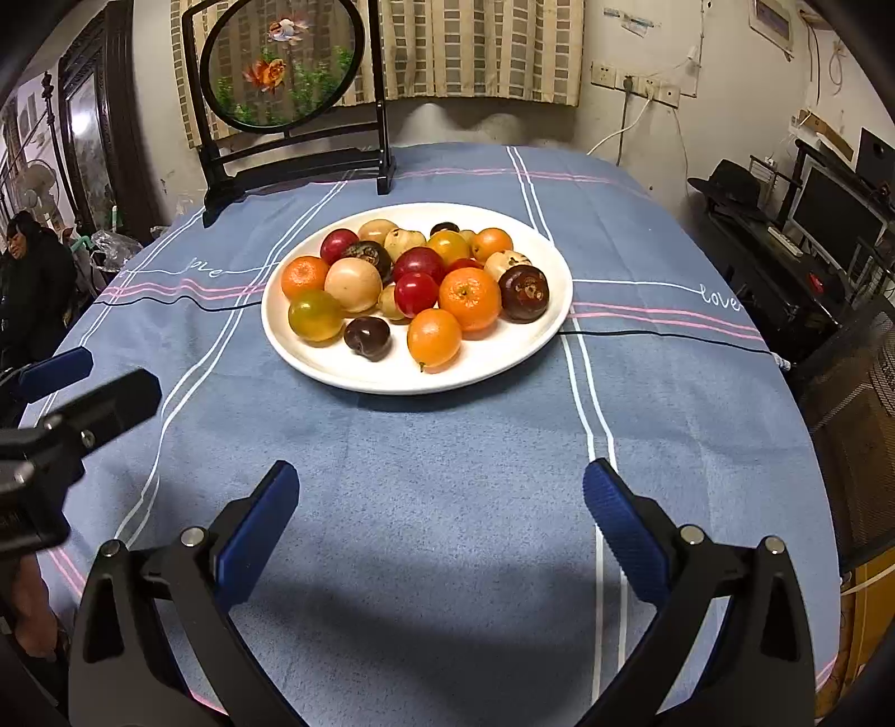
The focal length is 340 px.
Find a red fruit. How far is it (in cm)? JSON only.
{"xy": [414, 291], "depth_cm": 23.6}
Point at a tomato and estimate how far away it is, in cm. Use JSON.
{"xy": [315, 314], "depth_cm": 23.5}
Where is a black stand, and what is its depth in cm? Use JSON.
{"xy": [225, 190], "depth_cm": 50.2}
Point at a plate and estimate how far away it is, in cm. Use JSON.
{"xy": [334, 364], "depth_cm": 23.8}
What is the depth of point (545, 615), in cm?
13.1
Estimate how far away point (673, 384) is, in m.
0.215
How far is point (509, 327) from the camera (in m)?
0.258
